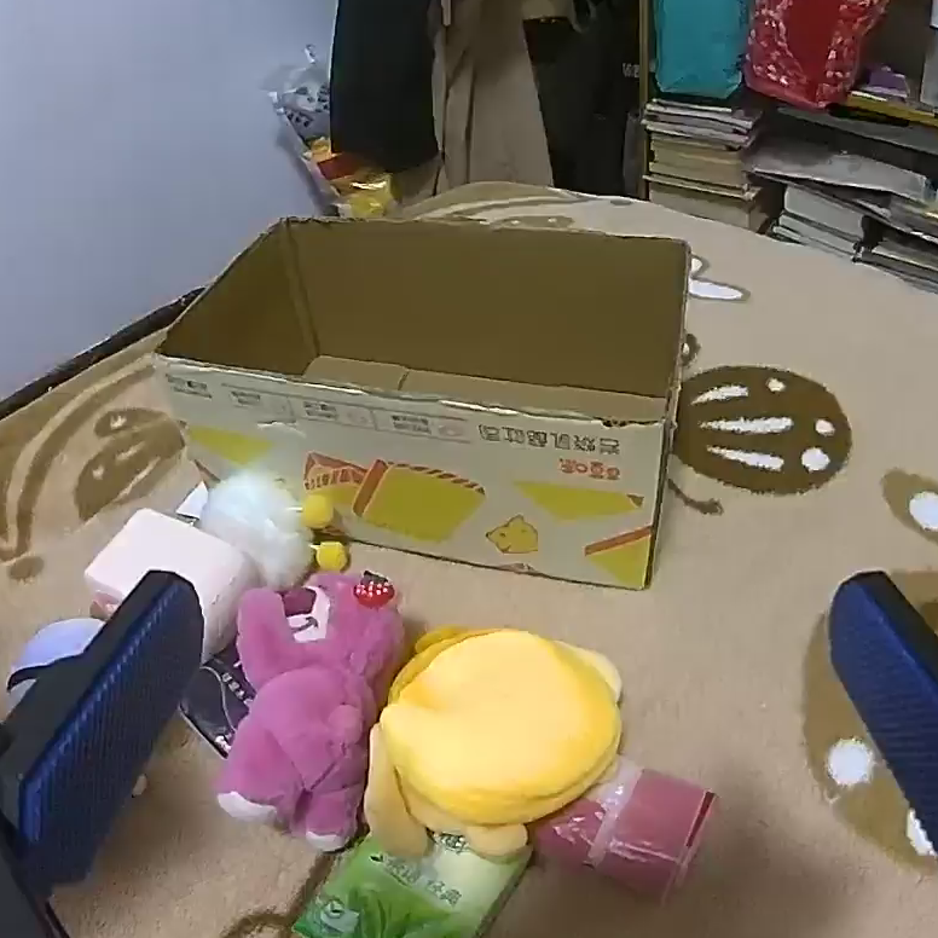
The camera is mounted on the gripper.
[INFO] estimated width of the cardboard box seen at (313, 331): 18.0 cm
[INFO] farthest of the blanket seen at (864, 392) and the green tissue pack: the blanket
